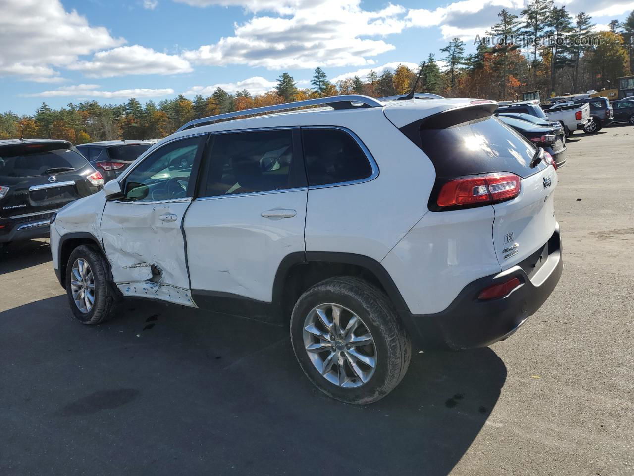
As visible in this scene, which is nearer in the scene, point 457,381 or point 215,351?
point 457,381

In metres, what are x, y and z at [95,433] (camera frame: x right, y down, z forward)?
(-1.40, 1.23, 3.17)

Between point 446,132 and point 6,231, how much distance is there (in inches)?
272

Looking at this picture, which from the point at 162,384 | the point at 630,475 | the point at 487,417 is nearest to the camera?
the point at 630,475

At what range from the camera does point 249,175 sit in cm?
363

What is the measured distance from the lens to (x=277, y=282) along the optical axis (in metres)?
3.40

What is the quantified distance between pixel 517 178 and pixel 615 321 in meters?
1.94

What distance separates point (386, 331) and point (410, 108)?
1.35 m

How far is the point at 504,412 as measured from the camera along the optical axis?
3035 millimetres

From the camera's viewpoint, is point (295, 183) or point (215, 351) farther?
point (215, 351)

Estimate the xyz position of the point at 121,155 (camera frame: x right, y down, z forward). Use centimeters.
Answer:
(-482, -202, 1241)

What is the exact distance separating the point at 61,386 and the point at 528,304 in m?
3.38

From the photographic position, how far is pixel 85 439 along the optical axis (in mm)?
3117

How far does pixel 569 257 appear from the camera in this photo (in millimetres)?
5789

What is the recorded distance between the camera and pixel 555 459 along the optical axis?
102 inches

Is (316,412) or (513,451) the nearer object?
(513,451)

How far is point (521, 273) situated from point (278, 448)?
1723mm

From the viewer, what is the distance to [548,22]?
71.1m

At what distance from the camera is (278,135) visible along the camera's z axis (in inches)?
138

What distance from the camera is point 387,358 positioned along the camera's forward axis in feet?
9.85

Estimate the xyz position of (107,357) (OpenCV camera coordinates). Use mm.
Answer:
(-1787, 1015, 4285)

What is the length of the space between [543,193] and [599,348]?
1315 mm

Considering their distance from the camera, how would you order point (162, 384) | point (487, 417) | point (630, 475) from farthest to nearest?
point (162, 384), point (487, 417), point (630, 475)
